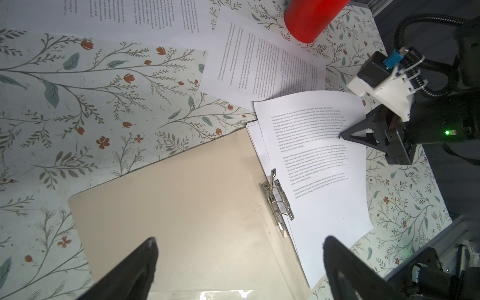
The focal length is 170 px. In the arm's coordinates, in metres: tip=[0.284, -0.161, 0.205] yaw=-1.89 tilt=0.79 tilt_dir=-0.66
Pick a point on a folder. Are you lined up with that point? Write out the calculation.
Folder: at (199, 200)
Spot straight below the gripper: (199, 217)
Gap right in the image ≈ -0.003 m
Gap up in the image ≈ 0.024 m
Image right, in the arm's axes = (cos(yaw), sin(yaw)) = (cos(-1.89), sin(-1.89)) = (-0.314, -0.949)
Image up, in the arm's axes = (-sin(yaw), cos(yaw)) = (0.949, -0.314)
Move = gap right · image right + gap up · image up = -0.003 · (-0.314, -0.949) + 0.024 · (0.949, -0.314) = (0.024, -0.005) m
Target = tip + move = (0.284, -0.161) + (0.024, -0.005) = (0.308, -0.166) m
Distance to move = √(0.024² + (-0.005)²) = 0.025 m
Lined up (within 0.02 m)? 0.025 ≥ 0.02, so no
